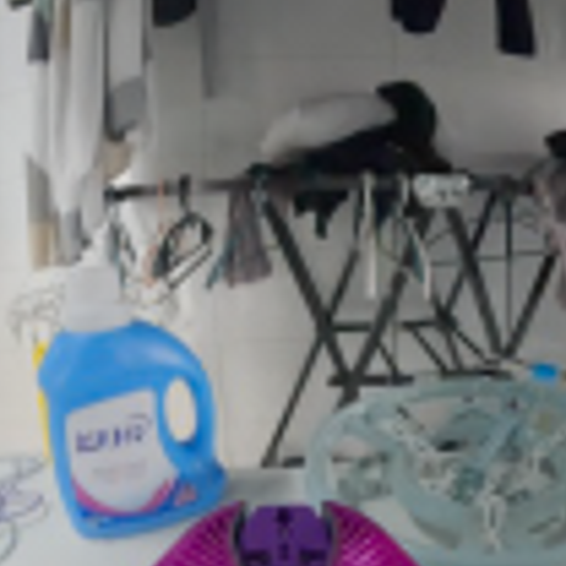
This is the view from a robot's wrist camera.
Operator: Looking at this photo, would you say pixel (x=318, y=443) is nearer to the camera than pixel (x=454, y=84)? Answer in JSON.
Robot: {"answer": true}
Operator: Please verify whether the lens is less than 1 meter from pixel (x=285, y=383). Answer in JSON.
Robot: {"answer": false}
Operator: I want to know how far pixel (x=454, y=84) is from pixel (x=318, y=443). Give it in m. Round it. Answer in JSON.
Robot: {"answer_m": 1.4}
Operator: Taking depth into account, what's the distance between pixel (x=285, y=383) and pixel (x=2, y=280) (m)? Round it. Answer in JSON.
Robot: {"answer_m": 1.1}
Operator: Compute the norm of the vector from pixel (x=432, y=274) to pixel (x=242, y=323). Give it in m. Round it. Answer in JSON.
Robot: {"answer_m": 0.7}
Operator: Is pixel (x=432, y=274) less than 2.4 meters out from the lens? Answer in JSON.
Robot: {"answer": true}
